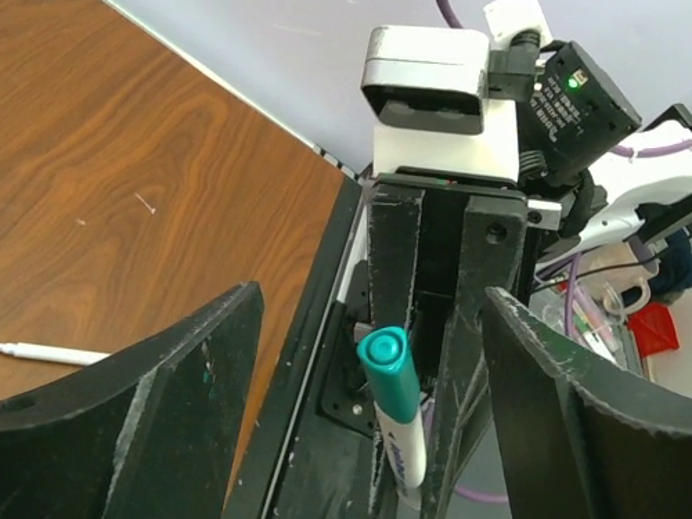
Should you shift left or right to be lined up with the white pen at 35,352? Left.
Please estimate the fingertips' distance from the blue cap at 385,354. About 1.0in.
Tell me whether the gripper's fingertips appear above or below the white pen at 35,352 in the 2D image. Above.
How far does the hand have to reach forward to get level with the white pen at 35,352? About 3.6in.
